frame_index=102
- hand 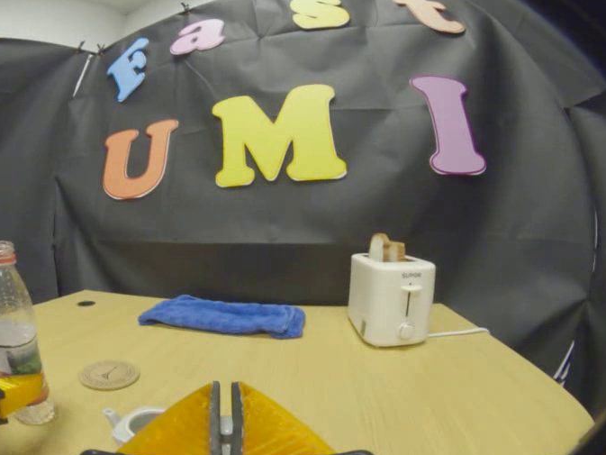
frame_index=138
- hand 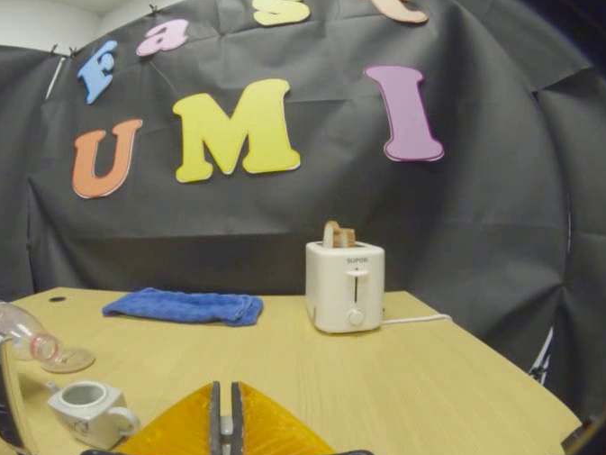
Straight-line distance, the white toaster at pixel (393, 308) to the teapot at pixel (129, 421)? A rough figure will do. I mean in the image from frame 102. around 42 cm
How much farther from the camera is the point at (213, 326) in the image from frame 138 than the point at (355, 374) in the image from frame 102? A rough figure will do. 15 cm
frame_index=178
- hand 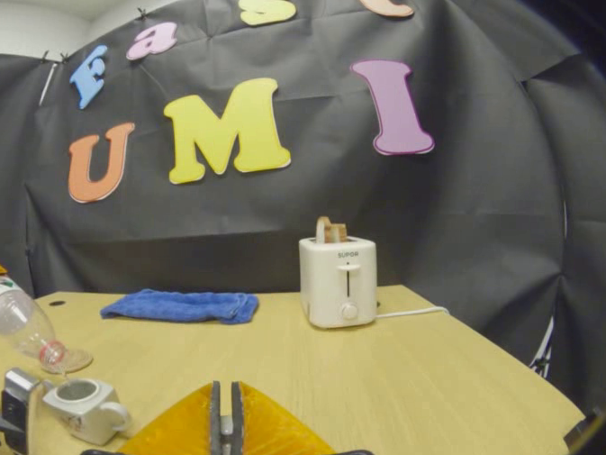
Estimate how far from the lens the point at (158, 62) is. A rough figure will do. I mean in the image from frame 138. around 82 cm
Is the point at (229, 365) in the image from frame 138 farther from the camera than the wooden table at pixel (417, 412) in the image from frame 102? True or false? true
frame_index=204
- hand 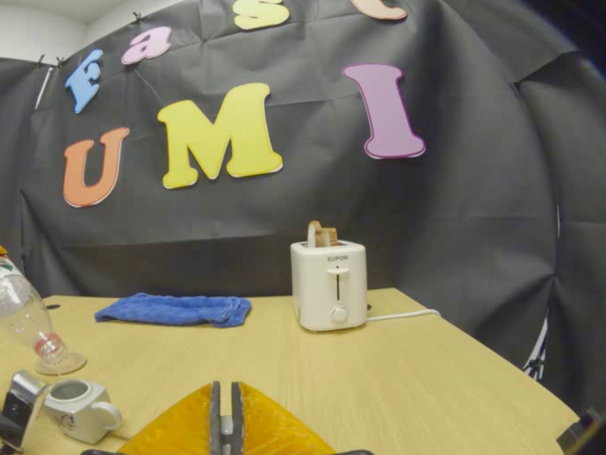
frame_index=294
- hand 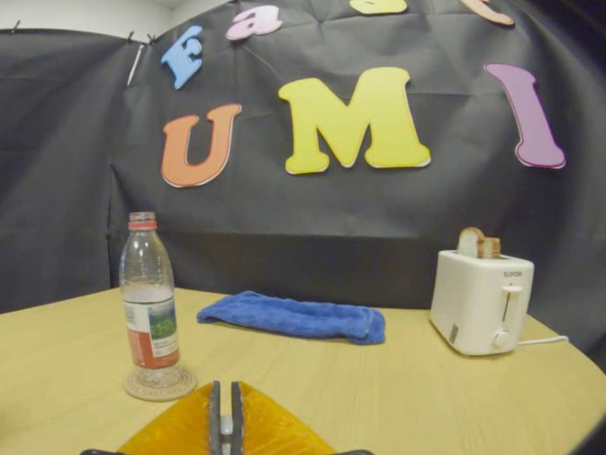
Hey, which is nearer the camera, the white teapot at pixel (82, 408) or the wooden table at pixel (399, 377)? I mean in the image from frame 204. the white teapot
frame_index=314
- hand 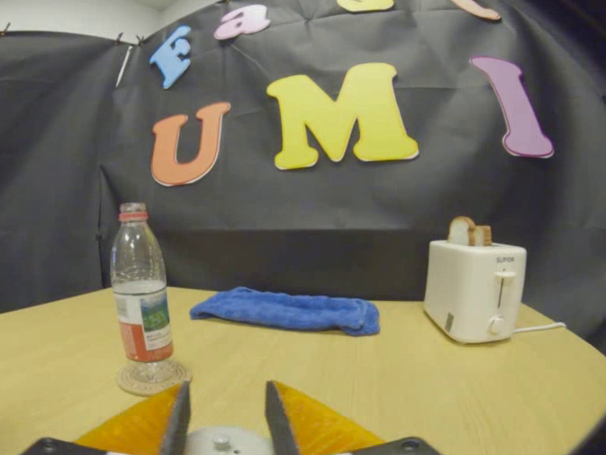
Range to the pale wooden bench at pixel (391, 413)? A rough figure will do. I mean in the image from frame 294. around 24 cm
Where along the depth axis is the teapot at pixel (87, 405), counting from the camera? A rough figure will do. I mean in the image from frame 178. around 14 cm
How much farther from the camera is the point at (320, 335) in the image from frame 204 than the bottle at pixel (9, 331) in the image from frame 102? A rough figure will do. 35 cm
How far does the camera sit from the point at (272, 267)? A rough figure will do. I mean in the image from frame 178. around 73 cm
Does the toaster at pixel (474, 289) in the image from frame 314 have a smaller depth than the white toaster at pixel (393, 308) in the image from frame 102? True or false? true
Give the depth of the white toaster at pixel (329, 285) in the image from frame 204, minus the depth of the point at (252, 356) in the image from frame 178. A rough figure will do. 10 cm
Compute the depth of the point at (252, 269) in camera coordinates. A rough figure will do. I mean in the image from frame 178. around 74 cm
